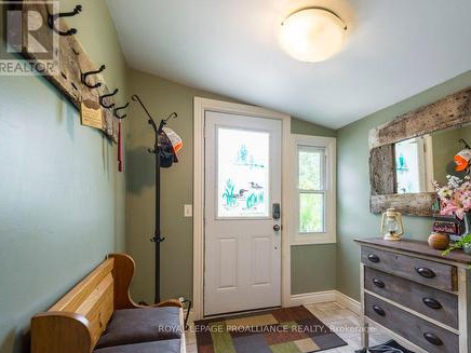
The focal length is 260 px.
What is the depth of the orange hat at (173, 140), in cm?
233.8
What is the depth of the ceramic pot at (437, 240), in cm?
172.0
